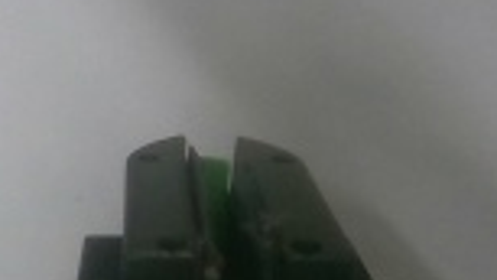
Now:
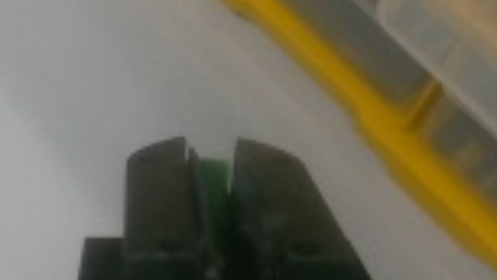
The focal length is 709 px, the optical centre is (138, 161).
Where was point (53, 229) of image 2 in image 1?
[47, 80]
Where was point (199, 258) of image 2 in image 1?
on the gripper
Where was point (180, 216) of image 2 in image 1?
on the gripper
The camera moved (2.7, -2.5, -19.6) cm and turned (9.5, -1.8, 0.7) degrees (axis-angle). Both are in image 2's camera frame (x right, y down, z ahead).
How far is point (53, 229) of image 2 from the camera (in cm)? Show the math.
In image 1: (47, 80)
Lens distortion: small
Corrected for the turn = (47, 80) rotated by (-9.5, 1.8, -0.7) degrees = (70, 199)
Disparity in y = 199 - 229 = -30 px
Pixels from centre = 199 - 161 = 38 px
Depth = (focal length * move down - pixels from centre * move ahead) / disparity = (709 * (-2.5) - 38 * (-19.6)) / (-30) = (-1772.5 - (-744.8)) / (-30) = -1027.7 / (-30) = 34.3 cm
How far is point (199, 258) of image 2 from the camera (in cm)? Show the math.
In image 1: it moves with the camera, so can't triangulate
Estimated depth ~ 8.1 cm
